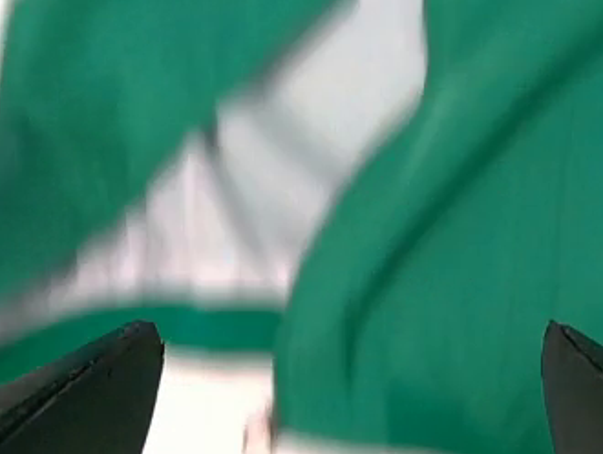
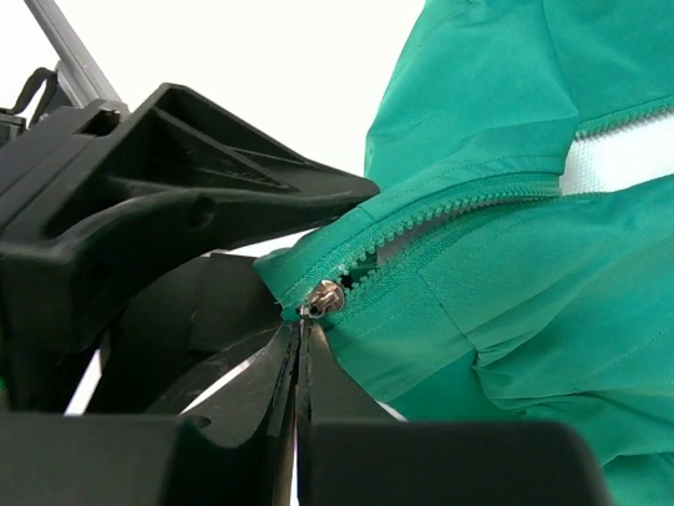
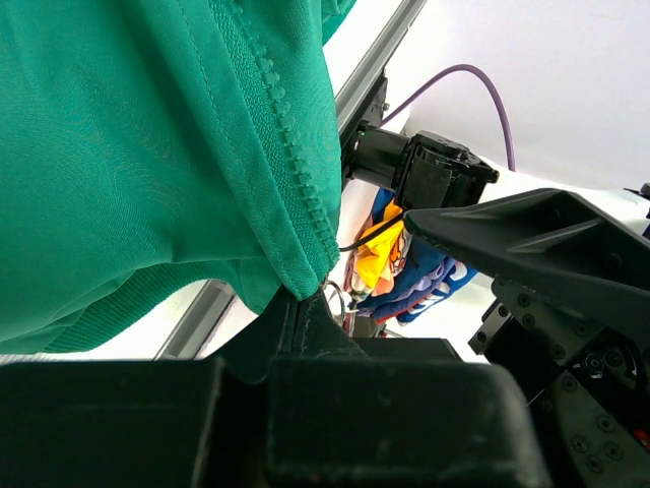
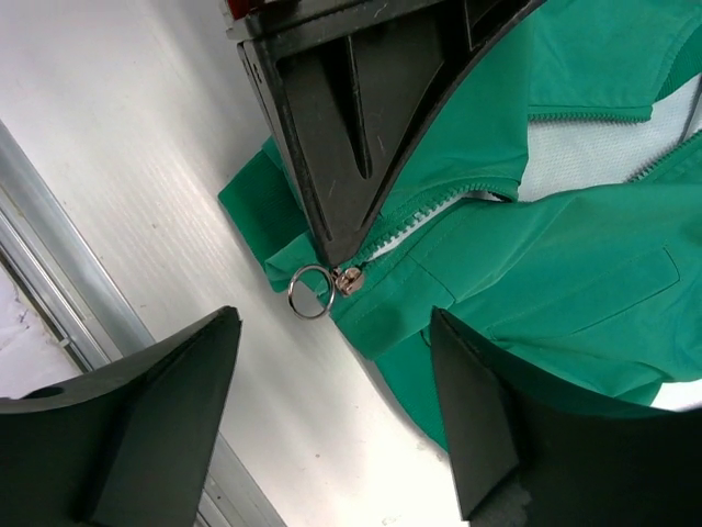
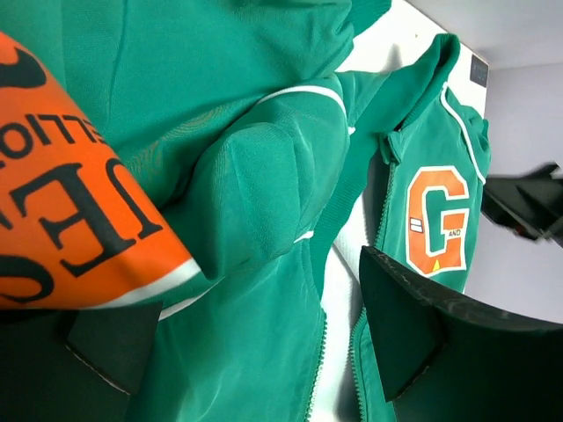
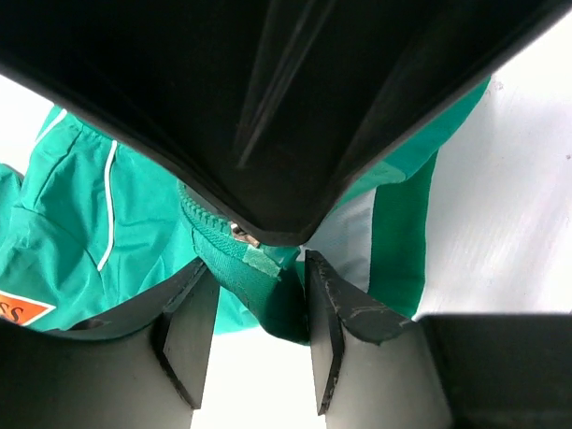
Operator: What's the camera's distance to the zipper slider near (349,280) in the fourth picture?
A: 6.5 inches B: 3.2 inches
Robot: A
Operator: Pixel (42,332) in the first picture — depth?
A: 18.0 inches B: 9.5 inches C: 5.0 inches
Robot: A
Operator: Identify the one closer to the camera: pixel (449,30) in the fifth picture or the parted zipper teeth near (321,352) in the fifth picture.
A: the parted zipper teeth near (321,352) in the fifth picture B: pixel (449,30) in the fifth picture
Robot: A
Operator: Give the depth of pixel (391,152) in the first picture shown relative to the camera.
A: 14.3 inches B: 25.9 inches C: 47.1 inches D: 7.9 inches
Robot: A
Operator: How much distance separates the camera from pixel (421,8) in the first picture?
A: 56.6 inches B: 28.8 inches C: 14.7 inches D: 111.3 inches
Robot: C
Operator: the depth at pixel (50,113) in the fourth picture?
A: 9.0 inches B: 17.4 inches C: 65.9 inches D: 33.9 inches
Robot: A
